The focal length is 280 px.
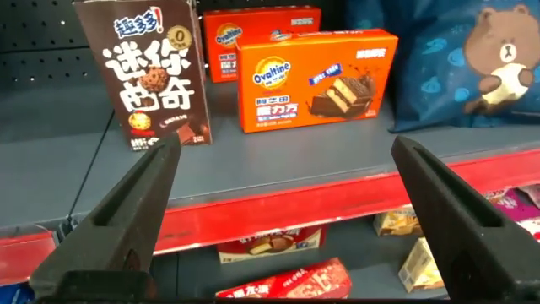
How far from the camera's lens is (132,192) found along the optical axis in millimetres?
87

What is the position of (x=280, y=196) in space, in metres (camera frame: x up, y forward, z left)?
(-0.042, 0.257, -0.011)

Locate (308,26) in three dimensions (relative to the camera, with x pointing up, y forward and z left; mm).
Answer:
(187, 413, -60)

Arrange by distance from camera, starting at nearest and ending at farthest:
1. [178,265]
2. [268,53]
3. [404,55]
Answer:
[268,53] < [404,55] < [178,265]

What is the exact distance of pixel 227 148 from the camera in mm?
304

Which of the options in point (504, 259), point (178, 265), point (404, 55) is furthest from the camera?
point (178, 265)

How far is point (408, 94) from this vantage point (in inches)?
12.49

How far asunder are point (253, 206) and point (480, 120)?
0.29 meters

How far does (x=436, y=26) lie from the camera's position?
305 mm

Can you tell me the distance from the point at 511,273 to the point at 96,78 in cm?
52.6

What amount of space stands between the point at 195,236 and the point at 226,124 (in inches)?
5.70

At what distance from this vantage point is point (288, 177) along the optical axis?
267 mm

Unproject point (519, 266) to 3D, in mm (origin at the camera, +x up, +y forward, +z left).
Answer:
(-27, 64, -58)

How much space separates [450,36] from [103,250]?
1.188ft

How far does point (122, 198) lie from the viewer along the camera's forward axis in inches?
3.35

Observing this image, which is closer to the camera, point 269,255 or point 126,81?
point 126,81

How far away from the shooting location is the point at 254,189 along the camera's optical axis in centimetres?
25.5

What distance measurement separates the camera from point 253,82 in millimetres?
282

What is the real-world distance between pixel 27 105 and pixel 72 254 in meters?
0.45

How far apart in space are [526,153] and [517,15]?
0.14m

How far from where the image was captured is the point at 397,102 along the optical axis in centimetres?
33.5

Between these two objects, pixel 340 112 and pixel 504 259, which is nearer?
pixel 504 259

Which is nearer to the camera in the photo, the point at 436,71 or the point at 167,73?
the point at 167,73
